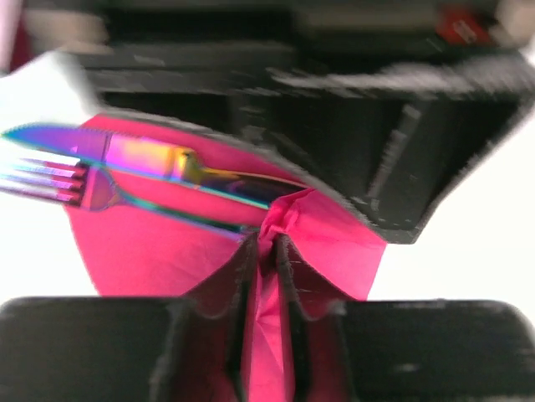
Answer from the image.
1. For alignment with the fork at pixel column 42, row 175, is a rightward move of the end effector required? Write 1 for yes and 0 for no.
0
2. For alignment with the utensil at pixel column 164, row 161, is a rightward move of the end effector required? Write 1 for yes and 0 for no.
0
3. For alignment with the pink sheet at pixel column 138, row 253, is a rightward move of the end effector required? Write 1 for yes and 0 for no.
0
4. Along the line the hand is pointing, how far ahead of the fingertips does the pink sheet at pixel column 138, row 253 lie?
13 millimeters
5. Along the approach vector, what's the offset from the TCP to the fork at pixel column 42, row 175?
51 millimeters
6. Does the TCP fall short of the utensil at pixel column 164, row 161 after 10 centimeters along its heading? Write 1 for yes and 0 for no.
0
